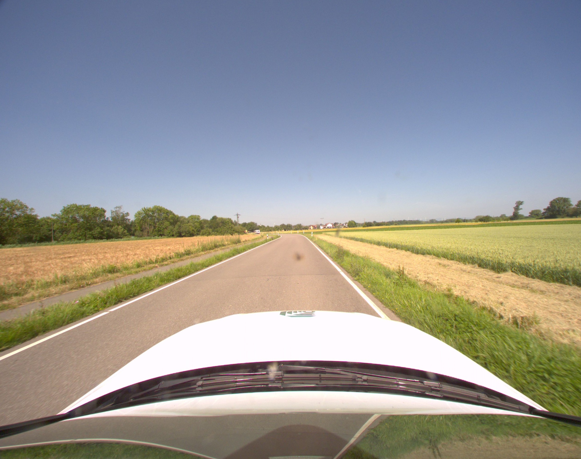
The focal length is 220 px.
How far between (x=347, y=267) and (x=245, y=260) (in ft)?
19.5

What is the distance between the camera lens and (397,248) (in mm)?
18332

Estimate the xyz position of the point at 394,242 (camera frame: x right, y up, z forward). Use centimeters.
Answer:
(884, -126, 1915)

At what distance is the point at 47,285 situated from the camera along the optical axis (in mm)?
7444

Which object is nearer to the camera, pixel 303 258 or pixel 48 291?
pixel 48 291

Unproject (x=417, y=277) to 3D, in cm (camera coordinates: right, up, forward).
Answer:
(402, -157, 709)

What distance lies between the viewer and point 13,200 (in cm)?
6100

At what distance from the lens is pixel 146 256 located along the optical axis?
13.8 m

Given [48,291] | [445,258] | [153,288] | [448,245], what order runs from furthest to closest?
1. [448,245]
2. [445,258]
3. [48,291]
4. [153,288]

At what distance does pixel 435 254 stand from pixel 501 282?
5.74 m

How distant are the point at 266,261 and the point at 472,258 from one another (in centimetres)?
993

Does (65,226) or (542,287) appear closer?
(542,287)

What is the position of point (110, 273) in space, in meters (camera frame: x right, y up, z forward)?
(-8.94, -2.16, 10.58)

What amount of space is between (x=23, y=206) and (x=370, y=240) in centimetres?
9501

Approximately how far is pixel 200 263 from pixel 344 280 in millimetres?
7247

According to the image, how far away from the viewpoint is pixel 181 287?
643 cm

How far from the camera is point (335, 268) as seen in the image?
27.2 ft

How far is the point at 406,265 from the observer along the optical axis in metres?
10.6

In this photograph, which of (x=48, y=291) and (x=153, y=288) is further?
(x=48, y=291)

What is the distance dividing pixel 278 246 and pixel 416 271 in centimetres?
1327

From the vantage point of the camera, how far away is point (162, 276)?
24.2 feet

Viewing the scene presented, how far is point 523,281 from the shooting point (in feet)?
23.6

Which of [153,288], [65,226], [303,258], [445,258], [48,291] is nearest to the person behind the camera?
[153,288]
